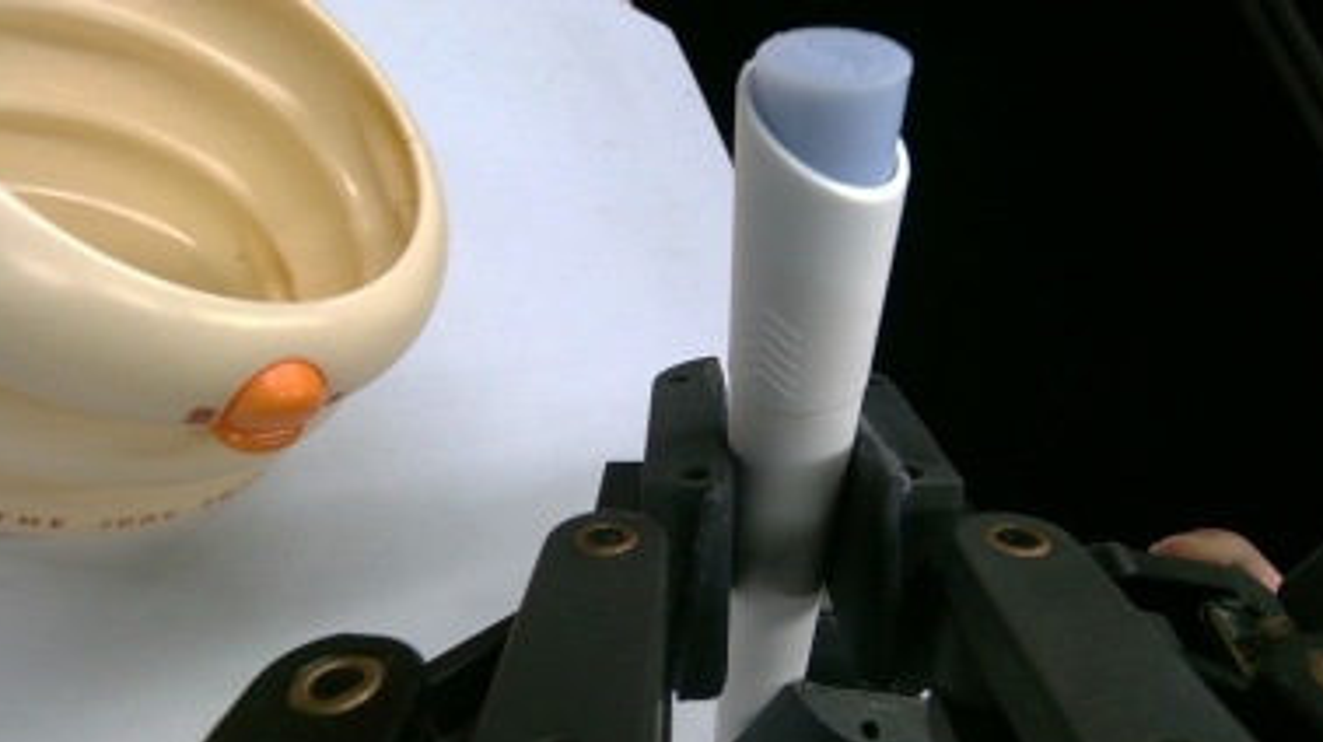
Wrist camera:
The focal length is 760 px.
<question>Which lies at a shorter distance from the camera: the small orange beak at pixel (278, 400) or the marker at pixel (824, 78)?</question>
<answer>The marker</answer>
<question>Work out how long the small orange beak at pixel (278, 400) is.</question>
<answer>2.1 cm</answer>
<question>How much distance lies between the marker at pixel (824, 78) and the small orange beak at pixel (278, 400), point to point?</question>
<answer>10.9 cm</answer>
